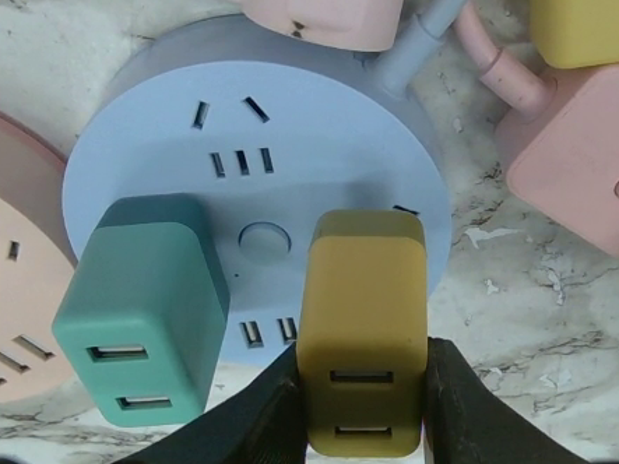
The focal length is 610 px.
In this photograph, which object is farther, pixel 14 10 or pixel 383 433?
pixel 14 10

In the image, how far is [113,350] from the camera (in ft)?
0.465

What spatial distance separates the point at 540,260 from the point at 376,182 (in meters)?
0.086

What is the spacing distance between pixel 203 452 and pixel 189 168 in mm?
96

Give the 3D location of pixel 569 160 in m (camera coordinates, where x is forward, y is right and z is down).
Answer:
(0.155, 0.069, -0.019)

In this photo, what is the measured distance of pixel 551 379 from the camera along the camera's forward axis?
0.253 m

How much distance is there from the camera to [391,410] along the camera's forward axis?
12.0 cm

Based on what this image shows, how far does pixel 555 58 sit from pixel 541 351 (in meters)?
0.141

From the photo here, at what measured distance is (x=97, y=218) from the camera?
17.4 cm

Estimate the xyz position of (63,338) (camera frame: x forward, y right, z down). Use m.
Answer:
(0.137, -0.052, 0.023)

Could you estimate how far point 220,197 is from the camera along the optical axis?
16.8 centimetres

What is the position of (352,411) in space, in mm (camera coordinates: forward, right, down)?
(122, 9, 37)

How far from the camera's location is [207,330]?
158mm

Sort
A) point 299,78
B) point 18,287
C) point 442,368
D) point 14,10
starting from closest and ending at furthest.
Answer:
point 442,368, point 299,78, point 14,10, point 18,287

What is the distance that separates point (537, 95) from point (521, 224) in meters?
0.060

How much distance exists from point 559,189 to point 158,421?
0.399 feet

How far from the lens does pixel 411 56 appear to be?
151mm

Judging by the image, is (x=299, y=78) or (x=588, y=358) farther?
(x=588, y=358)

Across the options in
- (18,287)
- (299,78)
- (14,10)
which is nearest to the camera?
(299,78)

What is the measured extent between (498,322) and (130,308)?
0.151 meters

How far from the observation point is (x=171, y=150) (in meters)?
0.160

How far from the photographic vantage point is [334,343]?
0.380 feet

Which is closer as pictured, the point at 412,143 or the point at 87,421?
the point at 412,143
